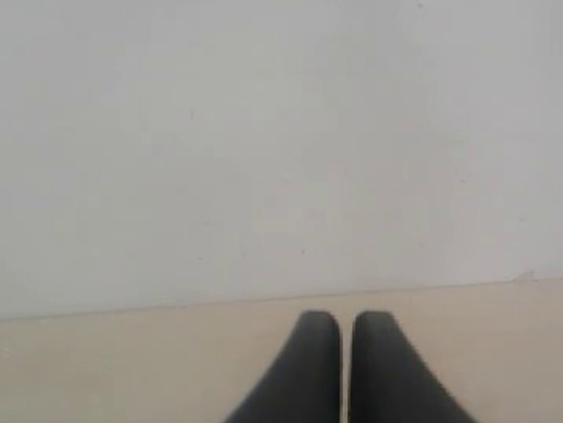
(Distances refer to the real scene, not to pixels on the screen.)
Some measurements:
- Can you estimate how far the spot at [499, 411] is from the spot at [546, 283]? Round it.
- 0.20 m
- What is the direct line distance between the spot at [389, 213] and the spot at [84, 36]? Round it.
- 0.29 m
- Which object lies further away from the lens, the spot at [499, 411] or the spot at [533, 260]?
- The spot at [533, 260]
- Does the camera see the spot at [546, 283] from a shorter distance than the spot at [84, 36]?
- No
